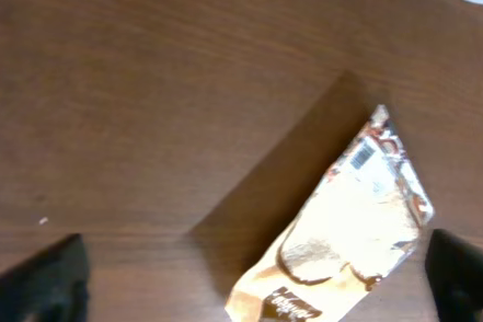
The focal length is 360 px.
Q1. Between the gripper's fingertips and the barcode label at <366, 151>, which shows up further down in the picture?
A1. In the picture, the gripper's fingertips appear further down.

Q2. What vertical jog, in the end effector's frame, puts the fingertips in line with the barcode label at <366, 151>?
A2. The gripper should go 8.9 cm down.

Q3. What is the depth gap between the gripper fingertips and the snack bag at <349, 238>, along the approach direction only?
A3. Approx. 17.1 cm.

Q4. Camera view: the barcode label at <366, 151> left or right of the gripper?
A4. right

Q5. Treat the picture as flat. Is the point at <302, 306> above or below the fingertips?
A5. In the picture, the point at <302, 306> is below the fingertips.

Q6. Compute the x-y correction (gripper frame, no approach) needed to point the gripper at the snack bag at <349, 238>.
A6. Move the gripper 8.1 cm to the right and 15.9 cm down.

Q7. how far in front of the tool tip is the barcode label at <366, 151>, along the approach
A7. Around 20.4 cm to go.

